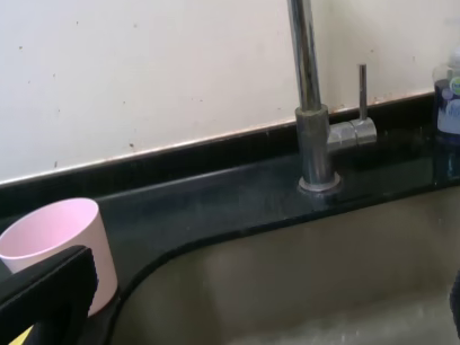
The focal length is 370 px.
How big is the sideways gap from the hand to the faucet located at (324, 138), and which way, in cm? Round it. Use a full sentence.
To line the gripper up with the faucet located at (324, 138), it needs to move 5 cm right.

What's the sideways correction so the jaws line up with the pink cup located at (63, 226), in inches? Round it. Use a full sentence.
The lateral move that lines the hand up with the pink cup located at (63, 226) is 8 in left.

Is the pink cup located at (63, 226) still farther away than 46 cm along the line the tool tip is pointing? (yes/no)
no

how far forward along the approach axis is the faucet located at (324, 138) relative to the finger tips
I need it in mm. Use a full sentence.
The faucet located at (324, 138) lies ahead of the gripper tips, along the gripper axis, by 309 mm.

